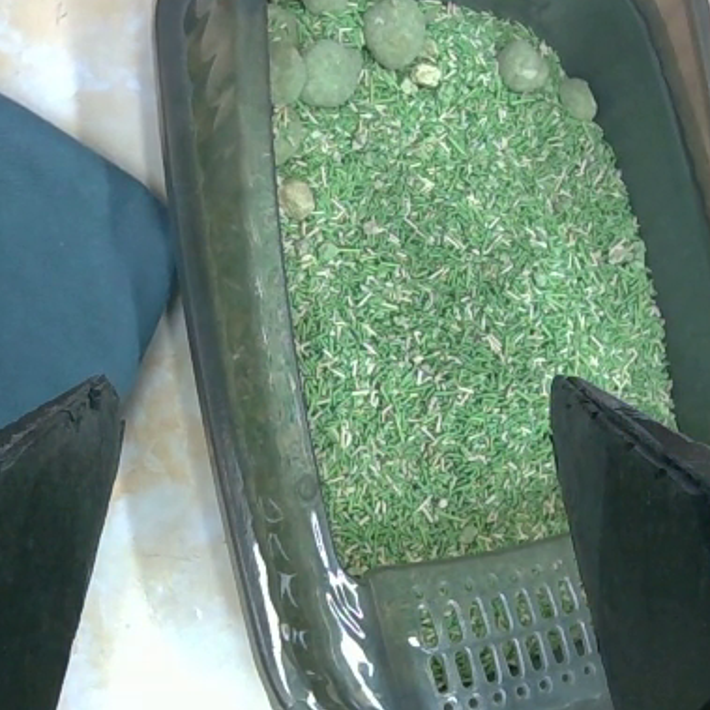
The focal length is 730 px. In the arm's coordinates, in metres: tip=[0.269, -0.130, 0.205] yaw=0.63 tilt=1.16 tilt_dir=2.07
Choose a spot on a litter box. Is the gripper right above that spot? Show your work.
Litter box: pixel (465, 652)
Spot straight below the gripper: (248, 441)
Error right in the image ≈ 0.082 m
Error up in the image ≈ -0.072 m
Image right, in the arm's axes = (cos(yaw), sin(yaw)) = (cos(0.63), sin(0.63)) = (0.808, 0.589)
Image up, in the arm's axes = (-sin(yaw), cos(yaw)) = (-0.589, 0.808)
Move = error right · image right + error up · image up = 0.082 · (0.808, 0.589) + (-0.072) · (-0.589, 0.808) = (0.109, -0.010) m
Goal = tip + move = (0.269, -0.130) + (0.109, -0.010) = (0.378, -0.140) m
Distance to move = √(0.109² + (-0.010)²) = 0.109 m
Lined up (within 0.02 m)? 0.109 ≥ 0.02, so no
